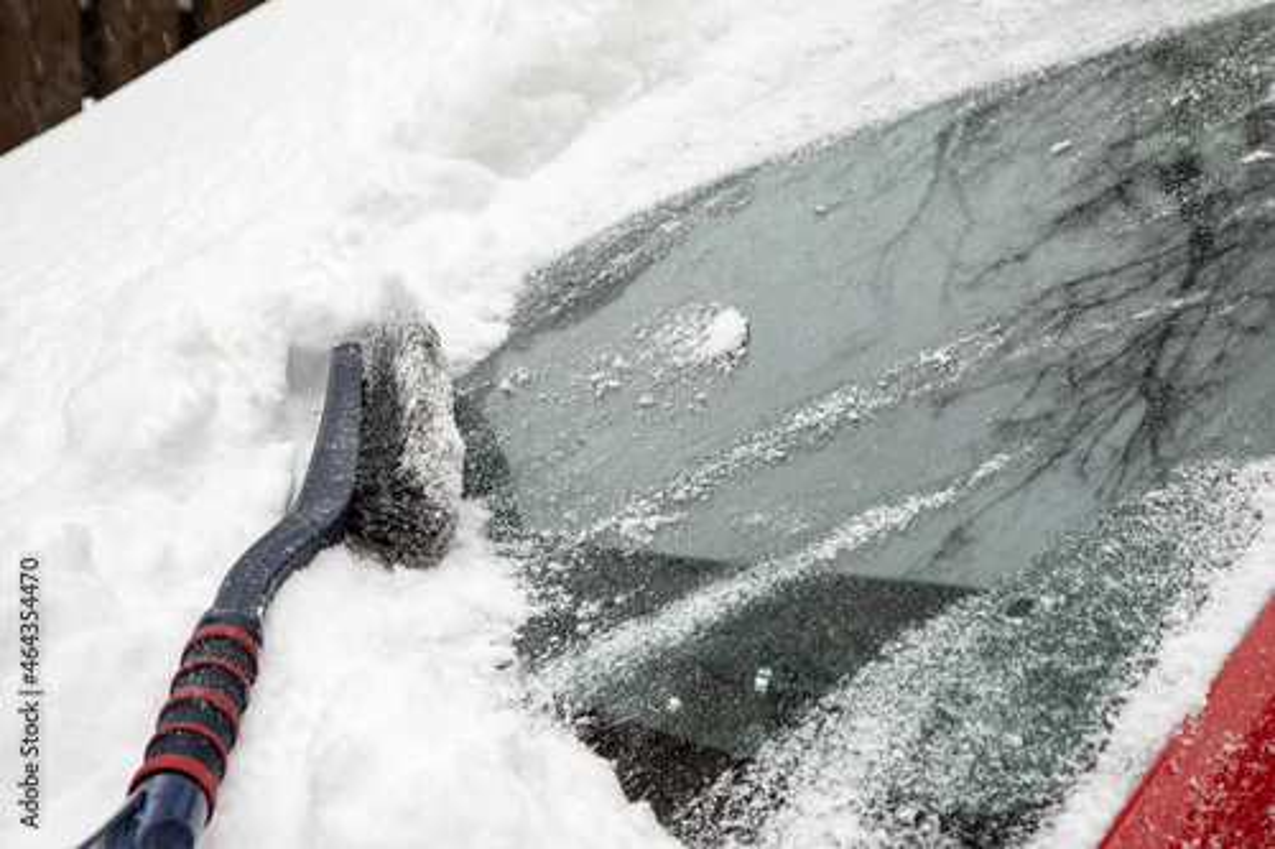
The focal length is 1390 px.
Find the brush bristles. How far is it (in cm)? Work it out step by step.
Position in the image: (406, 449)
Endpoints: (406, 319), (406, 564)
Span in the image = 564 - 319 = 245 px
Real span ≈ 17.5 cm
Depth = focal length × real span / span in the image = 1390 × 17.5 / 245 = 99.3 cm
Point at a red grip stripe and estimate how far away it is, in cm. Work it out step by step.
Position in the image: (182, 768)
Endpoints: (144, 763), (215, 786)
Span in the image = √((215 - 144)² + (786 - 763)²) = 75 px
Real span ≈ 4.1 cm
Depth = focal length × real span / span in the image = 1390 × 4.1 / 75 = 76.0 cm
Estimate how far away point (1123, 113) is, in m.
1.171
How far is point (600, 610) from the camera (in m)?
0.952
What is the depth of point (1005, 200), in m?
1.138
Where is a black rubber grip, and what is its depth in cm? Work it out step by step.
Position in the image: (205, 702)
Endpoints: (182, 773), (238, 613)
Span in the image = √((238 - 182)² + (773 - 613)²) = 170 px
Real span ≈ 9.8 cm
Depth = focal length × real span / span in the image = 1390 × 9.8 / 170 = 80.1 cm
